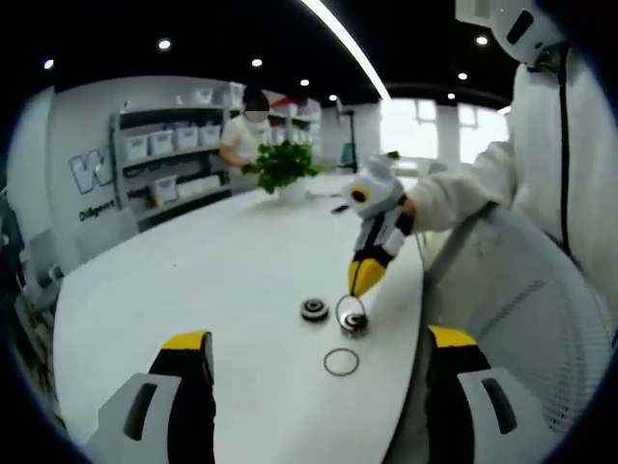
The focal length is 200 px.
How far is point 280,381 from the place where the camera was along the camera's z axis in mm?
199

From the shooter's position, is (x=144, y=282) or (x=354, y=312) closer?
(x=354, y=312)

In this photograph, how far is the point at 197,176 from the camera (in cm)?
252.7

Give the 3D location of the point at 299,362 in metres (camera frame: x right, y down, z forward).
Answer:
(-0.019, 0.158, 0.226)

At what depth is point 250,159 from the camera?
1.51 metres

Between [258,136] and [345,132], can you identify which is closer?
[258,136]

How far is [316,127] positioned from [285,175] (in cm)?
409.9

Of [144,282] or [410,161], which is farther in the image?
[410,161]

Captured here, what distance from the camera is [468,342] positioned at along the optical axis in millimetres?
73

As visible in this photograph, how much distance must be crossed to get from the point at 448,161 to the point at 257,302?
5.23 meters

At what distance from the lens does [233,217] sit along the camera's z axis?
849 millimetres

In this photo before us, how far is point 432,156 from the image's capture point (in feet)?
13.32

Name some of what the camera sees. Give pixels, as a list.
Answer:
- loose ring (340, 362)

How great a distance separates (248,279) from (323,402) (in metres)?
0.29

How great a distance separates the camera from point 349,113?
79.37 inches

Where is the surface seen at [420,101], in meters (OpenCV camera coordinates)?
(2.595, -3.335, 3.719)

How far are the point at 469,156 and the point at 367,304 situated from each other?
17.419 ft

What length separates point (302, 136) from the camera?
391.8 centimetres
